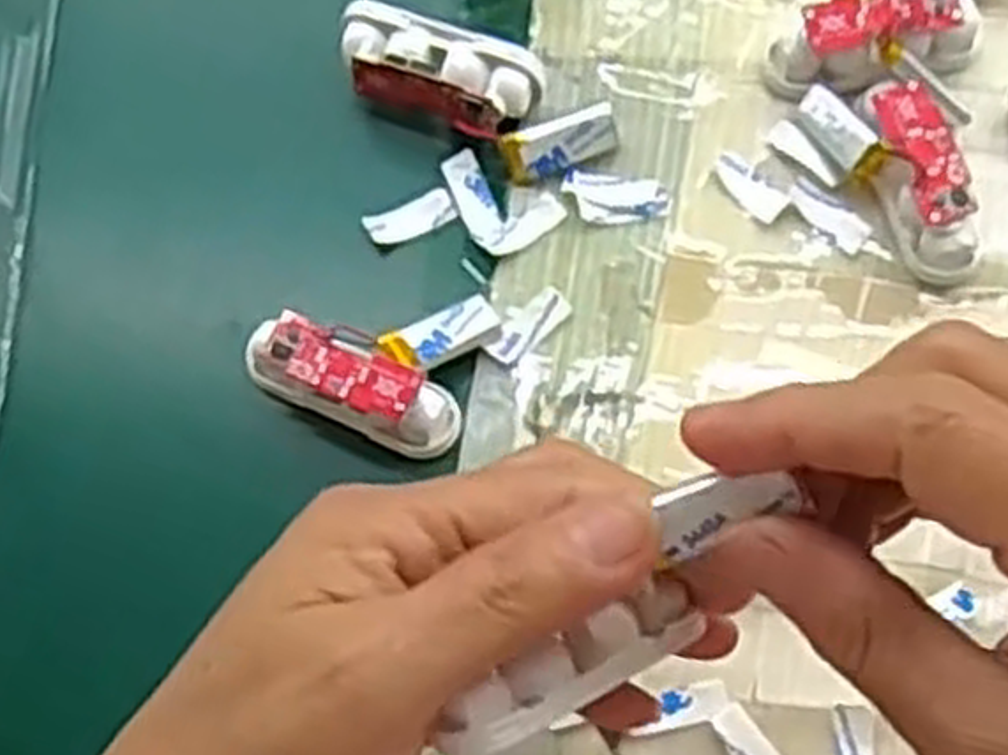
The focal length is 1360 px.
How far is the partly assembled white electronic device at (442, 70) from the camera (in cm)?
40.0
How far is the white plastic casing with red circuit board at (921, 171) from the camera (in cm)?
38.7
